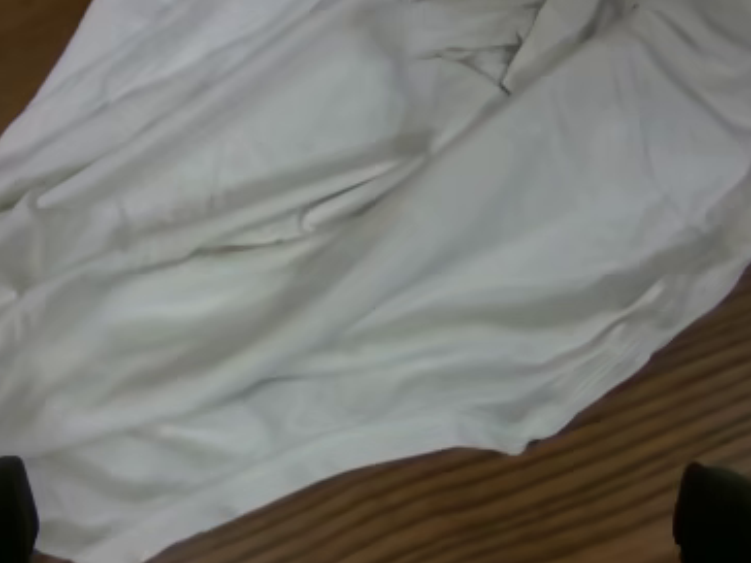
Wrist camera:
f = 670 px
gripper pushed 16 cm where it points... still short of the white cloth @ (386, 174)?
Yes

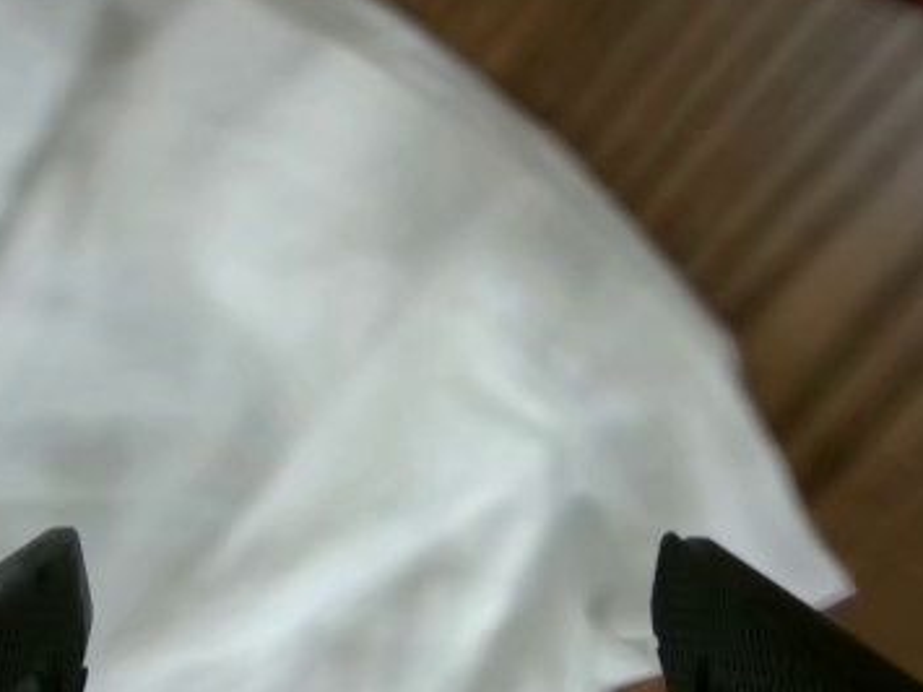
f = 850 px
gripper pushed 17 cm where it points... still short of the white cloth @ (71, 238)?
No

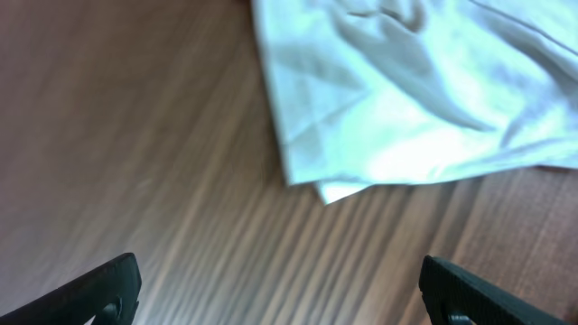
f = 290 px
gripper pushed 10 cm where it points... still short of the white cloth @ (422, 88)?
No

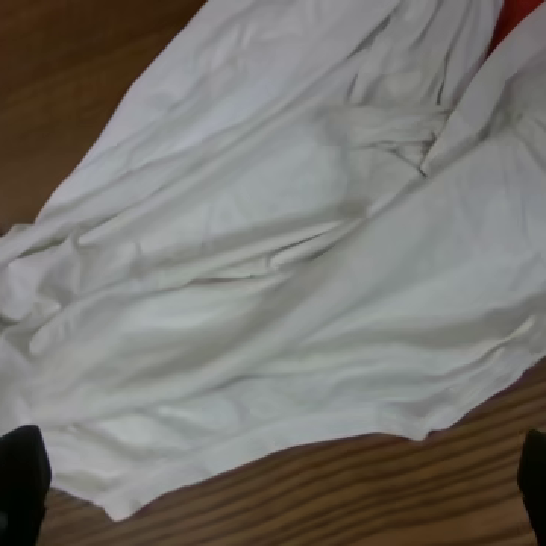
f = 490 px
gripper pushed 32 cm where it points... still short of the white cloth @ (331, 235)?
No

